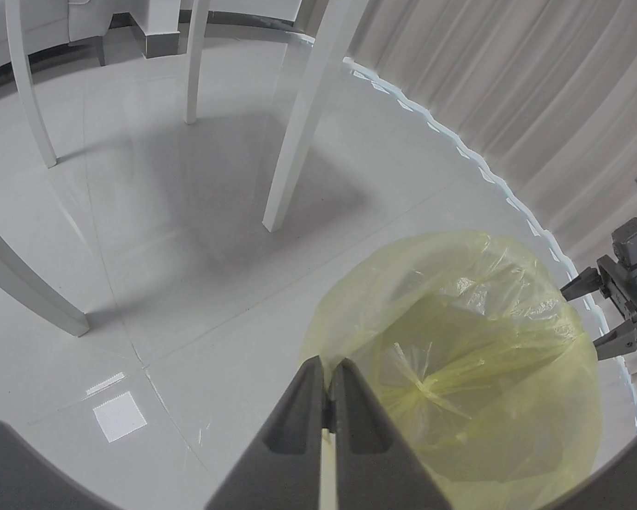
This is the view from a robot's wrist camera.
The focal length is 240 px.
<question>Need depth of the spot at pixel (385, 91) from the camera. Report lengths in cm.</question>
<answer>Maybe 121.6 cm.</answer>
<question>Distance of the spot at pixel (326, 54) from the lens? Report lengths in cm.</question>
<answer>Maybe 18.5 cm.</answer>
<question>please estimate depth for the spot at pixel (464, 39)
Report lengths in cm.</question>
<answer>About 82.1 cm from the camera.</answer>
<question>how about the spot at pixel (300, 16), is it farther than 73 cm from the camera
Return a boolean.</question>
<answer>True</answer>
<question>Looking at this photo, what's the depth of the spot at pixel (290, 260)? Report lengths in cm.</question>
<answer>Roughly 40.0 cm.</answer>
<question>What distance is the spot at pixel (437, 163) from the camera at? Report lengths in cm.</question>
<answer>Roughly 84.8 cm from the viewpoint.</answer>
